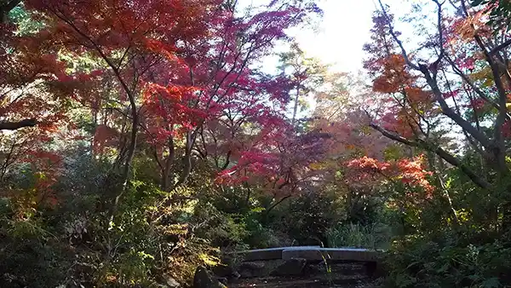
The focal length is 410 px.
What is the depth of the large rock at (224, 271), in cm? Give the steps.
Endpoints: (212, 270), (234, 272)
Actual size ≈ 34.2 cm
Size in pixels = √((234 - 212)² + (272 - 270)²) = 22 px
Depth = focal length · actual size / size in pixels = 410 · 34.2 / 22 = 637.4 cm
